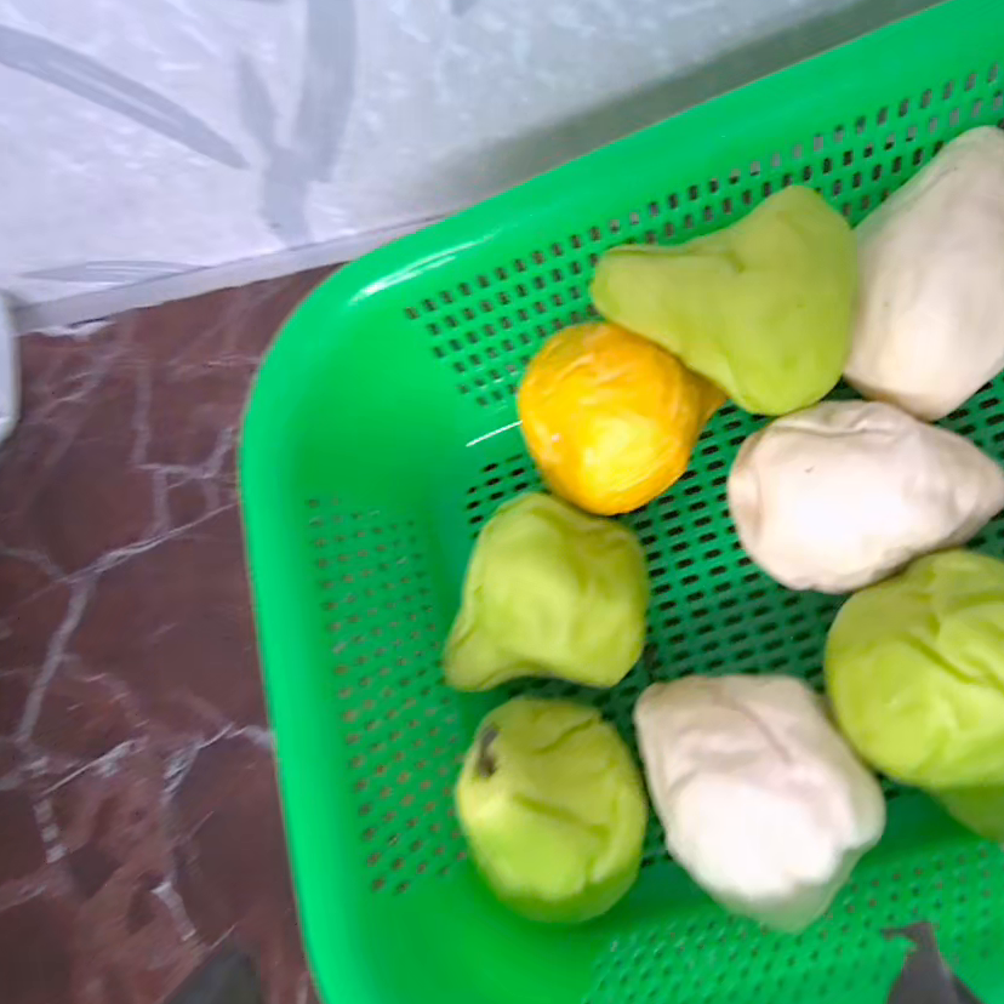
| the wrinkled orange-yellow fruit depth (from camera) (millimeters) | 286 |
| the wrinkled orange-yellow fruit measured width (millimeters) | 67 |
